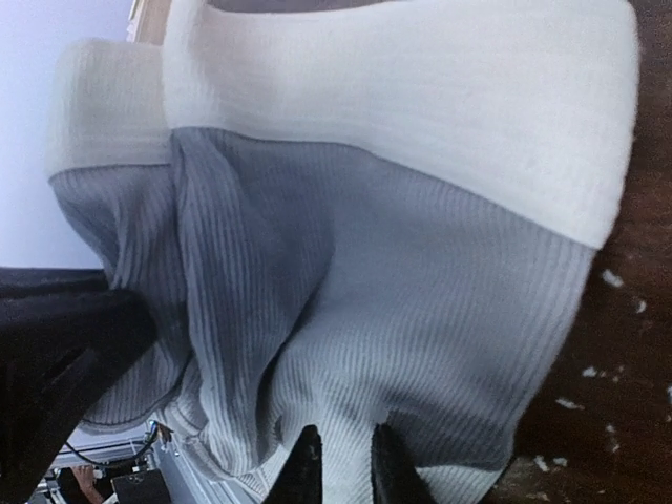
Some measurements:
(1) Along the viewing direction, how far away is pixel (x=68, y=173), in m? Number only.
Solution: 0.063
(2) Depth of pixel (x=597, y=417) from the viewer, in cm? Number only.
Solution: 5.3
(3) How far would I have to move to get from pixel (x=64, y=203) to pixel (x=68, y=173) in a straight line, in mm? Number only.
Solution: 7
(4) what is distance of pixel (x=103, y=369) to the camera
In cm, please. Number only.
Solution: 6.2
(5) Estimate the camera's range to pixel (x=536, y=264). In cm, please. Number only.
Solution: 6.1
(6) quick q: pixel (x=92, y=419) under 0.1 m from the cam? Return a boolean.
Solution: true
